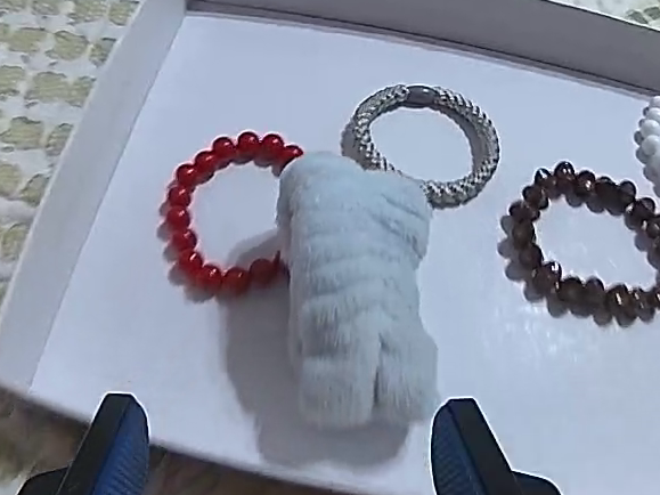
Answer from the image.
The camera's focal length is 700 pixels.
Query: Toward the pale blue fluffy scrunchie in the image: is the shallow white box at [241, 41] moved up or down?
(A) down
(B) up
Result: (A) down
Query: If the robot picked up the pale blue fluffy scrunchie, which horizontal direction would it need to carry it to reach the shallow white box at [241, 41]?
(A) right
(B) left
Result: (B) left
Query: Would getting the pale blue fluffy scrunchie to the shallow white box at [241, 41] involve moving it closer to the camera or farther from the camera?
(A) closer
(B) farther
Result: (B) farther
